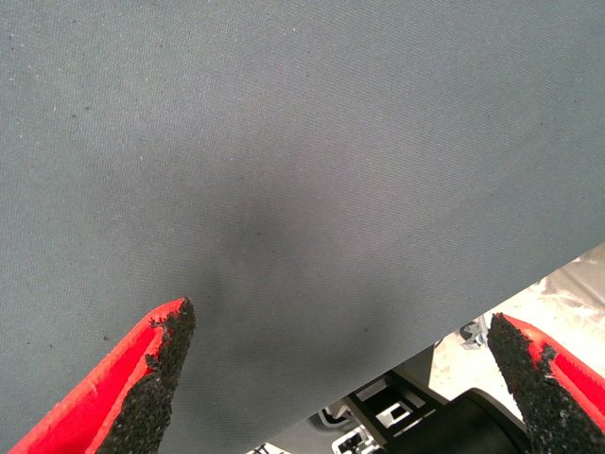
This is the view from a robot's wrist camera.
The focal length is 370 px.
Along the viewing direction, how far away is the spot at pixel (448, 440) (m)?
Looks like 0.415 m.
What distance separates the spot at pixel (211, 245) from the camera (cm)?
Roughly 14.5 cm.
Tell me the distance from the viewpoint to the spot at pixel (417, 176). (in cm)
Close to 17.0 cm.
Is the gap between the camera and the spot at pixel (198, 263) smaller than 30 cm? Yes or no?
Yes.
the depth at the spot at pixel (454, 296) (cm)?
Estimated at 18.9 cm.
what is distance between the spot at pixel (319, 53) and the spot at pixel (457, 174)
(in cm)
Roughly 8.6 cm in a straight line.
